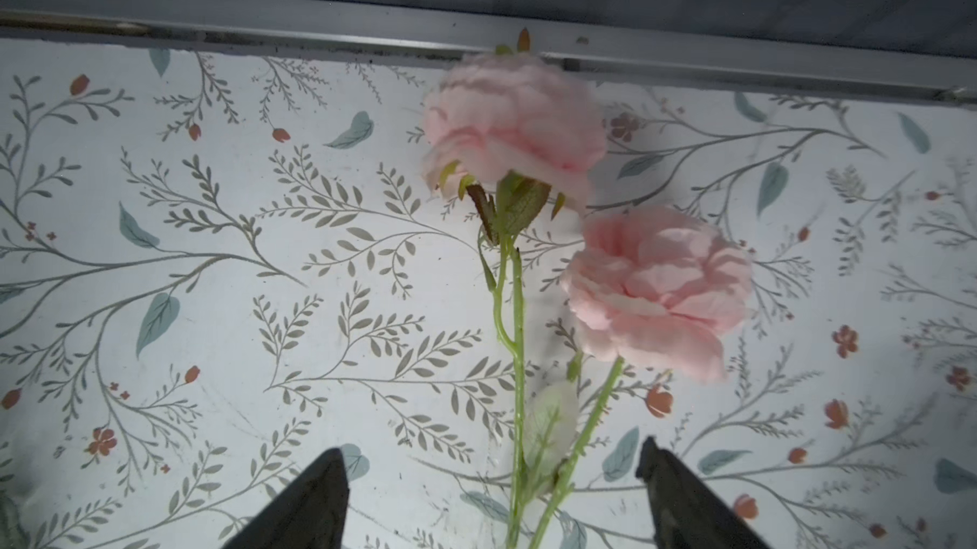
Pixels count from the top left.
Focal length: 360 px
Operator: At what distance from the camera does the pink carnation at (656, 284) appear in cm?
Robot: 15.5 cm
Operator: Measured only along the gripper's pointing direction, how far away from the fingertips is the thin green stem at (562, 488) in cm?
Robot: 5.9 cm
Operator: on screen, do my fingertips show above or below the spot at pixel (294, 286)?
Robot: below
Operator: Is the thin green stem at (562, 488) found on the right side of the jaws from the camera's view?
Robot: yes
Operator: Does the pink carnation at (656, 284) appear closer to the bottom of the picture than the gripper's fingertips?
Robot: no
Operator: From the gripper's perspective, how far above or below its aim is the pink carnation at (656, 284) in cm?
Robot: 1.1 cm up
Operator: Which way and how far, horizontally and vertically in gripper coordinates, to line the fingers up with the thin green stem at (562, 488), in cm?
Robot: 3.1 cm to the right; 9.6 cm down
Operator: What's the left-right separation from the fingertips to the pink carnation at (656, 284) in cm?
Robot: 6.4 cm to the right
